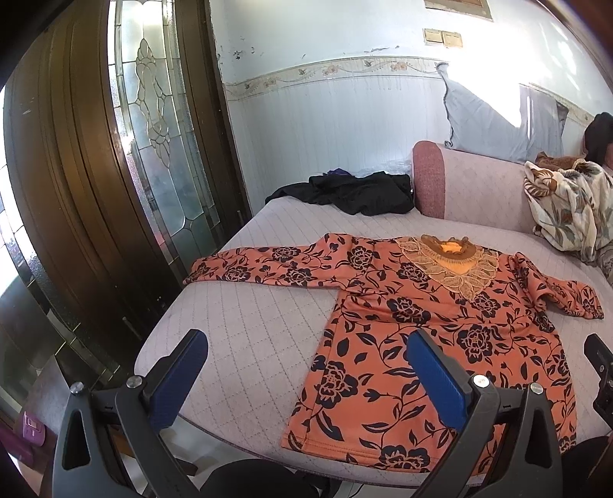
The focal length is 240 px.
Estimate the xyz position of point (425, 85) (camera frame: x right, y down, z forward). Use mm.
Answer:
(467, -692, 623)

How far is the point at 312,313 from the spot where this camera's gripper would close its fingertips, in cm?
26.6

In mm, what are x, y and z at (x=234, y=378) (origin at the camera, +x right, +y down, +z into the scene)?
(-104, 169, 301)

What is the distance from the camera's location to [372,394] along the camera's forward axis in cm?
25.1

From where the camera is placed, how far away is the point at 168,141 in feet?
2.183

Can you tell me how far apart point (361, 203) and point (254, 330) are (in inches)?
17.90

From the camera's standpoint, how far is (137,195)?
0.590 metres

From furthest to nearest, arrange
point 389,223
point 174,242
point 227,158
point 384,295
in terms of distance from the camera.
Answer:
1. point 227,158
2. point 174,242
3. point 389,223
4. point 384,295

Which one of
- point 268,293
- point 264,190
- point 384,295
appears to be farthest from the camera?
point 264,190

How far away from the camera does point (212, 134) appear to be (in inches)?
33.86

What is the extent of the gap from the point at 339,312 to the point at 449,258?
0.294m

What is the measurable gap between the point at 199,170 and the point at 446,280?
37.02 inches

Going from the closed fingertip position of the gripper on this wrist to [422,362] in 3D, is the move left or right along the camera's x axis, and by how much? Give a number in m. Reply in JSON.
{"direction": "right", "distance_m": 0.052}

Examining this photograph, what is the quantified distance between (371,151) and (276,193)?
1.459ft

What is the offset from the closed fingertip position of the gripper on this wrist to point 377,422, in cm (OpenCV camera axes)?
(8.5, 15.4, 9.0)

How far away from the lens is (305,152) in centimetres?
100.2

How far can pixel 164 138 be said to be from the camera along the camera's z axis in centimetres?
65.0

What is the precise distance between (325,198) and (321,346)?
531mm

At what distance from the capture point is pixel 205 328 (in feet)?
1.259

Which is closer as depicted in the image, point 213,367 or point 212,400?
point 212,400

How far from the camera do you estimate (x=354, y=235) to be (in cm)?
58.7

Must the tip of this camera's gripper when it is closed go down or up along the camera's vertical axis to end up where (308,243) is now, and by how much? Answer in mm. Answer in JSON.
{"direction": "up", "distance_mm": 82}

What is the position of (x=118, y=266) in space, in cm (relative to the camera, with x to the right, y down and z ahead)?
(-58.1, 1.0, 55.7)

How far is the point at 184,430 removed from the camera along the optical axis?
23.9cm

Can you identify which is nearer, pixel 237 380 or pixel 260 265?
pixel 237 380

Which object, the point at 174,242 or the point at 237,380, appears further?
the point at 174,242

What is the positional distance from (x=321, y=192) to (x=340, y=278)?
16.90 inches
